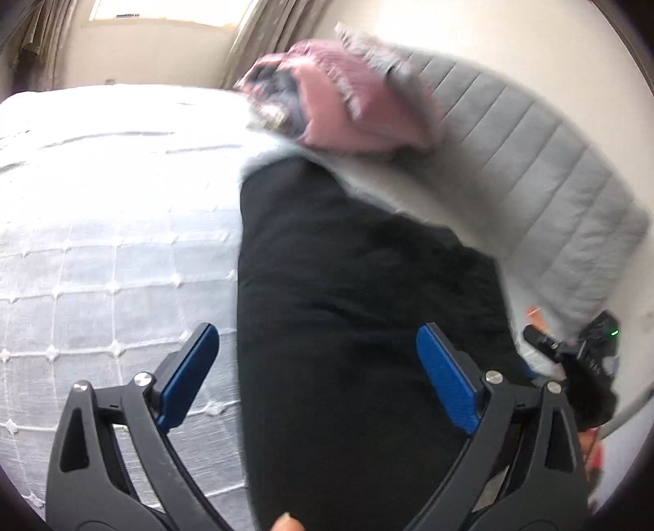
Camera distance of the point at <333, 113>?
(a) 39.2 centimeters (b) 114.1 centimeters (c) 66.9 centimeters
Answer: (c)
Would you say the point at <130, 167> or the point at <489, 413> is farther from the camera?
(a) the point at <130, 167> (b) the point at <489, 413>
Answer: (a)
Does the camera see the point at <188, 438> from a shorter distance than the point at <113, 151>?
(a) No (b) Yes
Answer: (b)
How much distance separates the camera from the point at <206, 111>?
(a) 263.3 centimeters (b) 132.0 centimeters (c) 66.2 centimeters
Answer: (c)
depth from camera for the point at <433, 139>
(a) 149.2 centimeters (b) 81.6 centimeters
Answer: (b)
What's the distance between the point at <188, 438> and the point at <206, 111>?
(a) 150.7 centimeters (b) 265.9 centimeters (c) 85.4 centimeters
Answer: (c)
